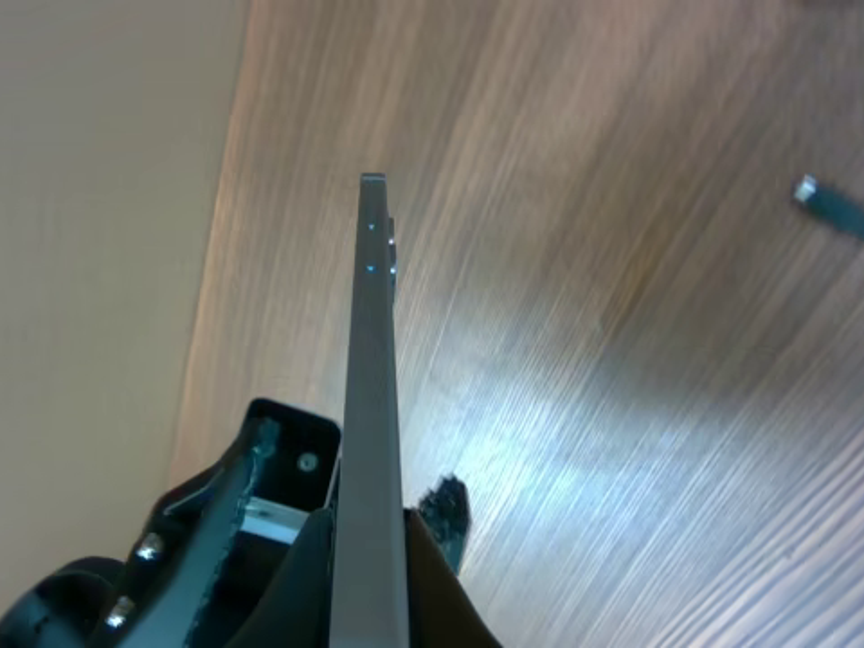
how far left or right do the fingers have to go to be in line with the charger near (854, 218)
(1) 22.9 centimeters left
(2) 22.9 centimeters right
(2)
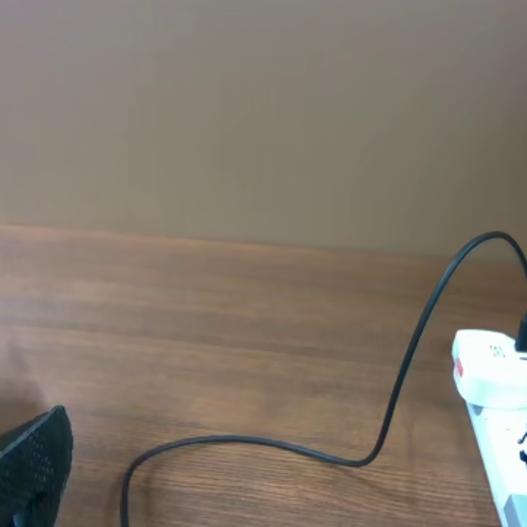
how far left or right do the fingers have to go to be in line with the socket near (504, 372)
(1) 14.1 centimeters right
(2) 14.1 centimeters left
(1)
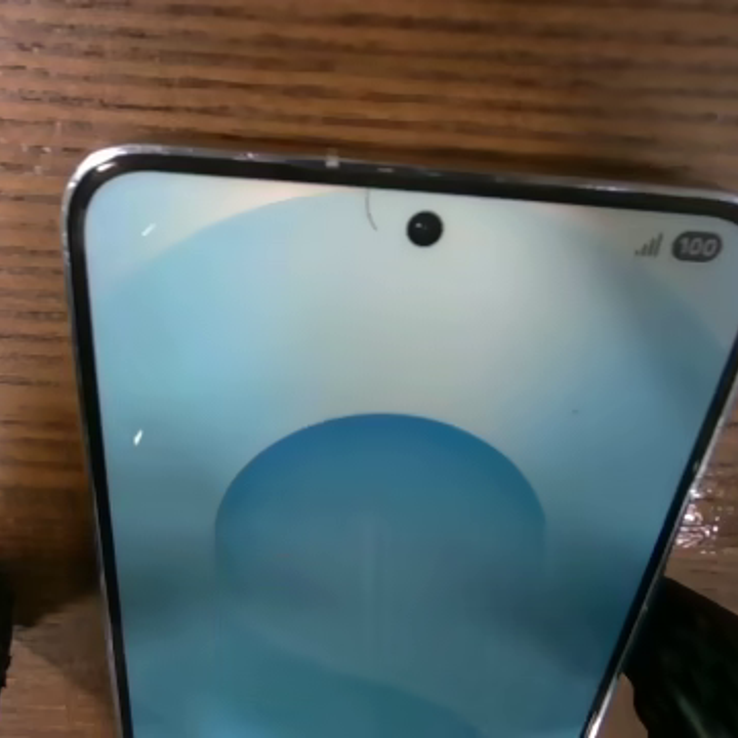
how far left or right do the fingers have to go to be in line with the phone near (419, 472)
1.1 centimeters right.
